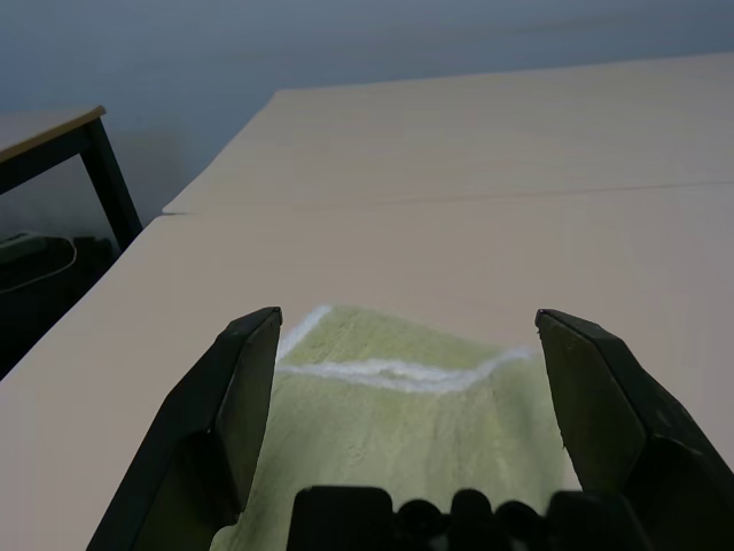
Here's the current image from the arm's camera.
Q1. Tell me the distance from the viewpoint to the white-stitched green cloth seen at 401,424. Answer in cm.
A1. 19.0 centimeters

Q2. Tell me the distance from the viewpoint to the dark side desk seen at 69,133. Answer in cm.
A2. 92.5 centimeters

Q3. Tell me the distance from the viewpoint to the spot at 368,403. Answer in cm.
A3. 19.9 centimeters

Q4. Tell me the distance from the viewpoint to the spot at 686,132. Answer in cm.
A4. 51.9 centimeters

Q5. Tell me the distance from the viewpoint to the spot at 103,69. Answer in cm.
A5. 122.6 centimeters

Q6. Tell me the distance from the viewpoint to the spot at 193,76. Answer in cm.
A6. 118.6 centimeters

Q7. I'm checking: the spot at 423,380 further than 9 centimeters from the camera?
A7. Yes

Q8. The spot at 494,155 farther than the spot at 202,297 by in cm?
A8. 19.0 centimeters

